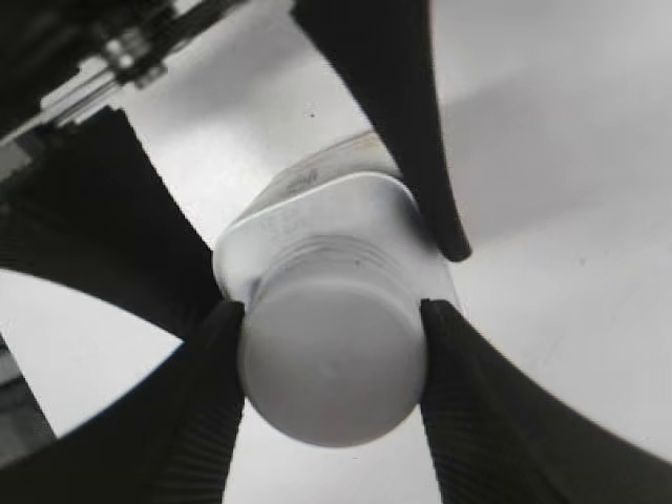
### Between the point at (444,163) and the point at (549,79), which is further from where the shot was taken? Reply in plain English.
Checking the point at (549,79) against the point at (444,163), the farther from the camera turns out to be the point at (549,79).

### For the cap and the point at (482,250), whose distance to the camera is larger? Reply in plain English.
Of the cap and the point at (482,250), the camera is farther from the point at (482,250).

